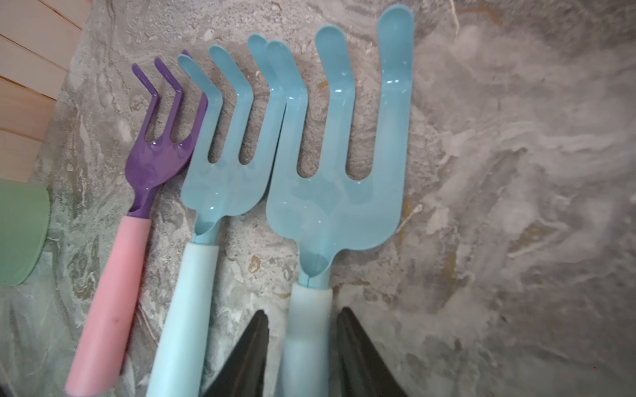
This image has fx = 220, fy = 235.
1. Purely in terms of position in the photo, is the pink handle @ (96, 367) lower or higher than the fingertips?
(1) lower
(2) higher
(1)
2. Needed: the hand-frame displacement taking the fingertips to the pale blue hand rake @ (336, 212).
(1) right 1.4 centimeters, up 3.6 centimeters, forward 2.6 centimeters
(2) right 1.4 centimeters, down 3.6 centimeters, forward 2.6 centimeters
(1)
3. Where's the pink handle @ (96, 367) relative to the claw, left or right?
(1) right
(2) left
(2)
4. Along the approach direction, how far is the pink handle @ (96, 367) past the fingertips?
1.2 centimeters
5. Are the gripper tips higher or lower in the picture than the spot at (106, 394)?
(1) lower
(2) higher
(2)
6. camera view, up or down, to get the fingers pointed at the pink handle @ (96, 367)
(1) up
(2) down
(2)
